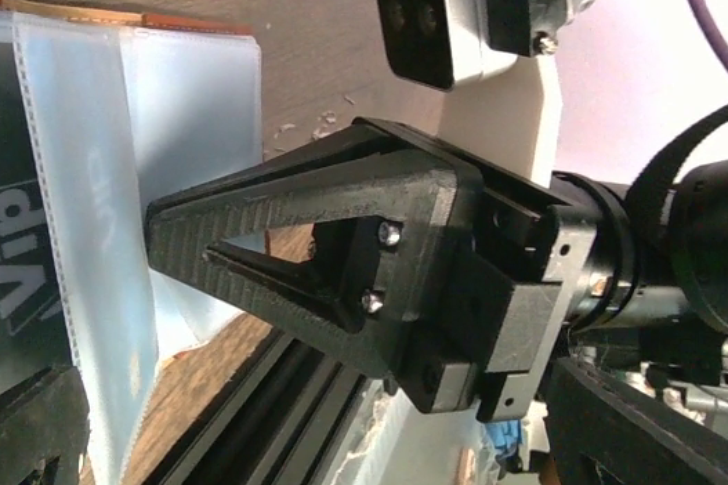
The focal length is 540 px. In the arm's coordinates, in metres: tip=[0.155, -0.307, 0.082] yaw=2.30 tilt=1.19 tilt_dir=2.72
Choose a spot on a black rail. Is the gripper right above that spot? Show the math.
Black rail: at (265, 416)
Going straight down, the gripper lands at: (118, 362)
Error right in the picture ≈ 0.117 m
Error up in the picture ≈ -0.066 m
Picture right, in the arm's axes = (cos(yaw), sin(yaw)) = (cos(2.30), sin(2.30)) = (-0.666, 0.746)
Picture up, in the arm's axes = (-sin(yaw), cos(yaw)) = (-0.746, -0.666)
Move = error right × picture right + error up × picture up = 0.117 × (-0.666, 0.746) + (-0.066) × (-0.746, -0.666) = (-0.029, 0.131) m
Target = tip + move = (0.155, -0.307) + (-0.029, 0.131) = (0.126, -0.176) m
Length of the move = √((-0.029)² + 0.131²) = 0.134 m
Lined up (within 0.02 m)? 0.134 ≥ 0.02, so no
